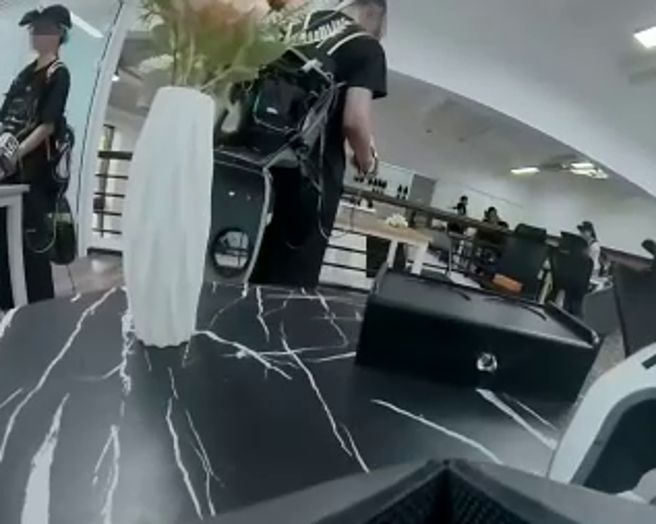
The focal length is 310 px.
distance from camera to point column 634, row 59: 222.0 centimeters
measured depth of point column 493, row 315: 28.2 centimeters
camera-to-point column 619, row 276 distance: 74.3 centimeters
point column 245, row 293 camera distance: 45.4 centimeters
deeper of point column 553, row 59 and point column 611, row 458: point column 553, row 59
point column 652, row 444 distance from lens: 8.5 centimeters
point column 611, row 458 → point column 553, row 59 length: 397.3 centimeters
